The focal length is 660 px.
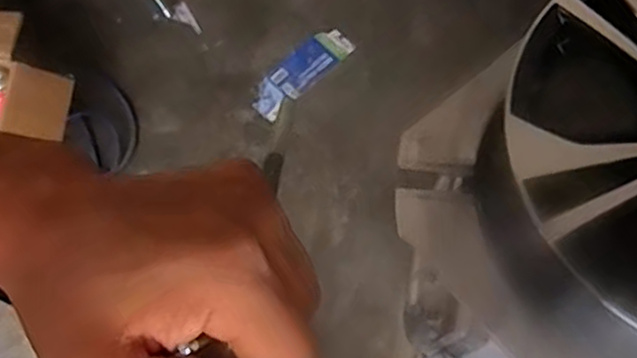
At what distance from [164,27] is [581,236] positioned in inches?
45.29

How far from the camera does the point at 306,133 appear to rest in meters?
1.569

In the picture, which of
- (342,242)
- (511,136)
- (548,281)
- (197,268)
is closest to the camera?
(197,268)

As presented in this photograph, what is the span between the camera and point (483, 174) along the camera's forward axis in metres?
0.830

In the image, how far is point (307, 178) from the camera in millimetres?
1514

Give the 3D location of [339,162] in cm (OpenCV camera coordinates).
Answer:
(4.8, -3.8, 154.5)

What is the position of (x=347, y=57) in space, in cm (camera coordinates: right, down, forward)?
(7.0, -29.8, 162.7)

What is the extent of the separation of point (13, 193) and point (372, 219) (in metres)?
1.265

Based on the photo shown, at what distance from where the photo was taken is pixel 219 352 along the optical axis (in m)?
0.220

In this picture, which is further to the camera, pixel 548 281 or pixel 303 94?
pixel 303 94

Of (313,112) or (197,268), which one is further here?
(313,112)

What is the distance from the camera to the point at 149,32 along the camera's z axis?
65.13 inches

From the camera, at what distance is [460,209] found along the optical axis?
2.712 feet

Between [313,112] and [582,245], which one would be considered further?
[313,112]

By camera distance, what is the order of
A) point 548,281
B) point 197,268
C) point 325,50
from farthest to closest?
point 325,50, point 548,281, point 197,268

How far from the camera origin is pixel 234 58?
5.408 ft

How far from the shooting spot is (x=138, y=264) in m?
0.206

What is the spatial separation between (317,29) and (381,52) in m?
0.171

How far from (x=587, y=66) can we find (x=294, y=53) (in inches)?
35.59

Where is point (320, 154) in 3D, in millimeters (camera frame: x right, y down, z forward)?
(5, -57, 1549)

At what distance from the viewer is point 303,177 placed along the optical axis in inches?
59.48

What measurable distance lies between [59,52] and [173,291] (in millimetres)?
1788

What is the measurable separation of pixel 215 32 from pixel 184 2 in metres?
0.110
